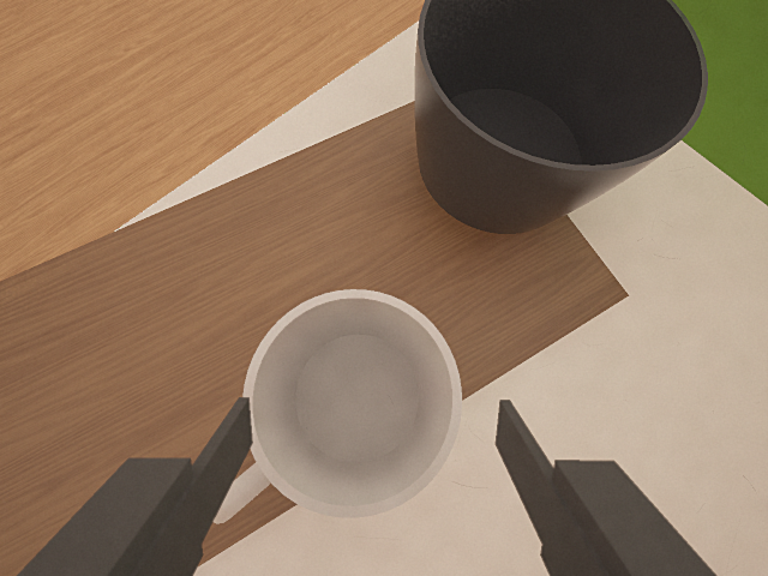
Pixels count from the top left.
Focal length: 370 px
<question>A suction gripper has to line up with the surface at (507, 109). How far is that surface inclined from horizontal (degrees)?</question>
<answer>0°.</answer>
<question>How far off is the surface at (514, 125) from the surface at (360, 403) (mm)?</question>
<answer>225 mm.</answer>
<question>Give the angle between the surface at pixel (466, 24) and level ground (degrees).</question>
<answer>83°.</answer>
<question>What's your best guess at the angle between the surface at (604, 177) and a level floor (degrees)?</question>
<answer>87°.</answer>
